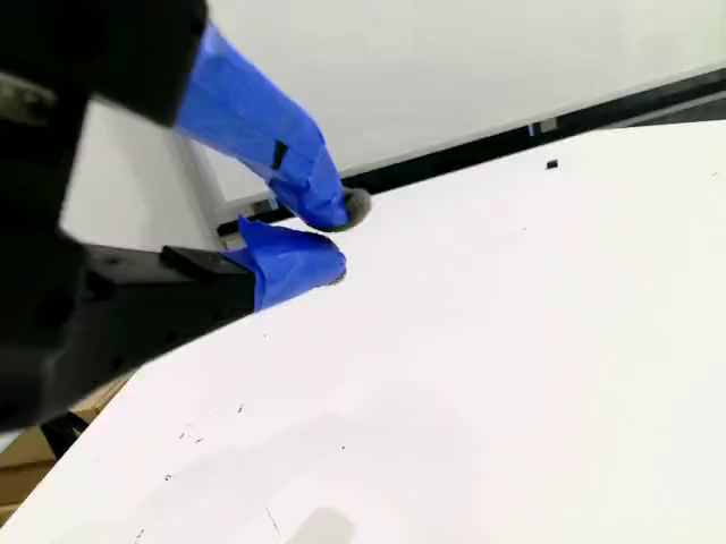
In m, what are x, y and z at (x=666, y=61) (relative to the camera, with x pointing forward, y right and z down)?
(0.930, 0.630, -0.456)

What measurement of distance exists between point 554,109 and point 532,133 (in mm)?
64

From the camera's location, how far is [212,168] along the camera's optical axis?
3.237 feet

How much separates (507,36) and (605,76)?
9.04 inches

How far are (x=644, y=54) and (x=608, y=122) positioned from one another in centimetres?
14.3

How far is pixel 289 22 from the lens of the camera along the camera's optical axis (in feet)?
2.91

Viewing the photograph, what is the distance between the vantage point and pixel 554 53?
91.9 cm

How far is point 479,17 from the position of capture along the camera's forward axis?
88.9cm

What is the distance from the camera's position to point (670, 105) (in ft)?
3.21

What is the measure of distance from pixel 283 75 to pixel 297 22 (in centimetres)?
10.5

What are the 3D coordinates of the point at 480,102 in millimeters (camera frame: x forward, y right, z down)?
(954, 244, -377)

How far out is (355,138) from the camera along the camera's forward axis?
982mm

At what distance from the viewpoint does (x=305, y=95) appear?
94.5cm

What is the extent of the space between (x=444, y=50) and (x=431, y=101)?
10.1cm

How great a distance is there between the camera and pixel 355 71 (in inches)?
36.45

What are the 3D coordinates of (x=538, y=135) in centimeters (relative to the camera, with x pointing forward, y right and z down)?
(100.0, 38.6, -32.2)

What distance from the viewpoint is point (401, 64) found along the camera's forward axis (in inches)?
36.25
